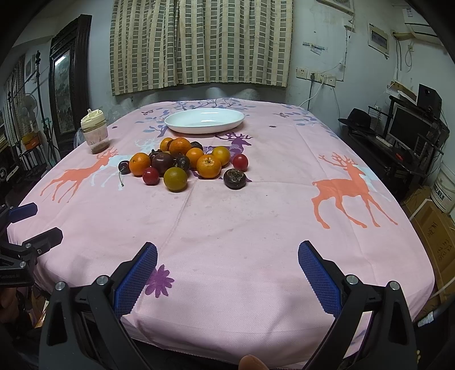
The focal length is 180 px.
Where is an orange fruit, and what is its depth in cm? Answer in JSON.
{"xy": [207, 166], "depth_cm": 28.4}
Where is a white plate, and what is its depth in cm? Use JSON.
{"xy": [201, 120], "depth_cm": 56.4}
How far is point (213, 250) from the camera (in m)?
0.178
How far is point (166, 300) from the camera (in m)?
0.126
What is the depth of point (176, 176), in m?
0.256
